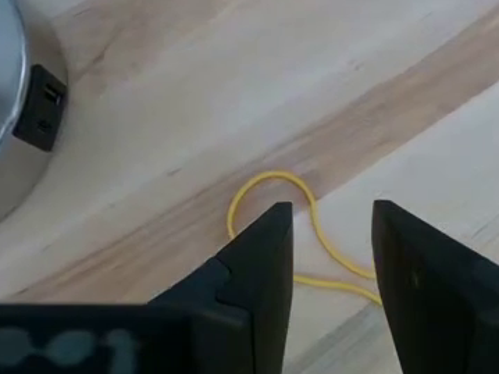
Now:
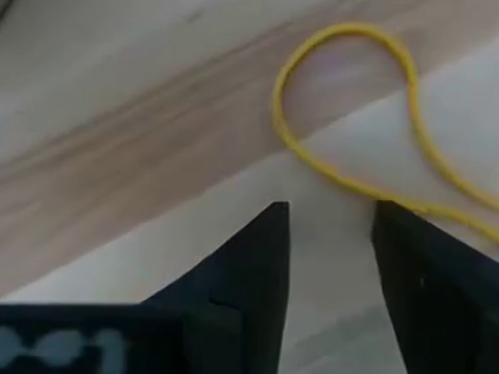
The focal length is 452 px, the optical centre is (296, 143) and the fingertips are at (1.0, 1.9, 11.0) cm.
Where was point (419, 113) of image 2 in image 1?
[317, 223]
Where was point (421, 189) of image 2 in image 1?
[326, 272]
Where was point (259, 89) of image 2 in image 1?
[218, 216]
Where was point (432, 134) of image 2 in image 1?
[328, 235]
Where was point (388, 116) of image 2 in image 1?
[300, 226]
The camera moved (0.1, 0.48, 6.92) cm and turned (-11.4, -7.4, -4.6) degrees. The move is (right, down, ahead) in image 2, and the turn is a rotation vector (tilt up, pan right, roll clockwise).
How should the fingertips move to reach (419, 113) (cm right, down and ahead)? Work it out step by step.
Same point in image 1: (317, 223)
Lens distortion: small
With the camera's turn undone = (317, 223) rotated by (11.4, 7.4, 4.6) degrees = (373, 136)
Parallax in x = 373 - 419 = -46 px
Pixels from centre = 373 - 296 = 77 px
Depth = (focal length * move right - pixels from centre * move ahead) / parallax = (452 * 0.1 - 77 * 6.92) / (-46) = (45.2 - 532.84) / (-46) = -487.64 / (-46) = 10.6 cm
Right of the camera = (x - centre x) * depth / focal length = (419 - 296) * 10.6 / 452 = 2.9 cm
Down from the camera = (y - centre y) * depth / focal length = (113 - 143) * 10.6 / 452 = -0.7 cm
Offset = (right, down, depth) - fingertips = (2.9, -0.7, 10.6) - (1.0, 1.9, 11.0) = (1.9, -2.6, -0.4) cm
Between the fingers? no
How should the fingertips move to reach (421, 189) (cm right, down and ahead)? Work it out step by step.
Same point in image 1: (326, 272)
Lens distortion: small
With the camera's turn undone = (326, 272) rotated by (11.4, 7.4, 4.6) degrees = (377, 184)
Parallax in x = 377 - 421 = -44 px
Pixels from centre = 377 - 296 = 81 px
Depth = (focal length * move right - pixels from centre * move ahead) / parallax = (452 * 0.1 - 81 * 6.92) / (-44) = (45.2 - 560.52) / (-44) = -515.32 / (-44) = 11.7 cm
Right of the camera = (x - centre x) * depth / focal length = (421 - 296) * 11.7 / 452 = 3.2 cm
Down from the camera = (y - centre y) * depth / focal length = (189 - 143) * 11.7 / 452 = 1.2 cm
Offset = (right, down, depth) - fingertips = (3.2, 1.2, 11.7) - (1.0, 1.9, 11.0) = (2.2, -0.7, 0.7) cm
Between the fingers? maybe
